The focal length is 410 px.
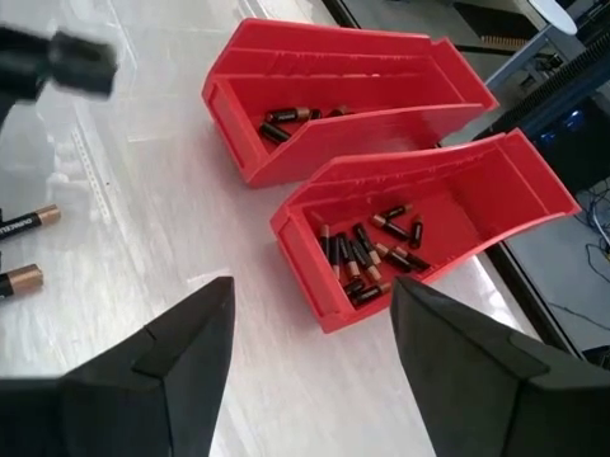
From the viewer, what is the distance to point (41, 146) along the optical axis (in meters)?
0.283

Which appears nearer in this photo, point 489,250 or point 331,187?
point 331,187

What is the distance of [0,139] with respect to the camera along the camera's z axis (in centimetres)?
27.0

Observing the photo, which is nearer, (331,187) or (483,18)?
(331,187)

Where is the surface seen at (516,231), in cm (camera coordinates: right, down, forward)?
(17.0, 0.2, 34.4)

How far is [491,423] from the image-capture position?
7.0 centimetres

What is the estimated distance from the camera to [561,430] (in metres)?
0.056

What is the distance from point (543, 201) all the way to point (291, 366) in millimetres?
317

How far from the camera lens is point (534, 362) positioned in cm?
6.4

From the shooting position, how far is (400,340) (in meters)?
0.103

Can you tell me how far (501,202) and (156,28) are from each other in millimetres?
408

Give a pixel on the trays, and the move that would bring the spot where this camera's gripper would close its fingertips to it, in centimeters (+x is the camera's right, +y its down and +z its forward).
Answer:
[383, 165], offset (5.6, -6.5, 20.7)

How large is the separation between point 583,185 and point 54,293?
310.9 cm

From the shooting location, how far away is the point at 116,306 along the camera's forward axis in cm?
25.6

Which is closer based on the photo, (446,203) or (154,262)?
(154,262)

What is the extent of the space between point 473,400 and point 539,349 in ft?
0.048

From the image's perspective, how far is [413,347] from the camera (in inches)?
3.80

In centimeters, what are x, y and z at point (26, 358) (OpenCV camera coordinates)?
(-15.5, 7.3, 21.8)
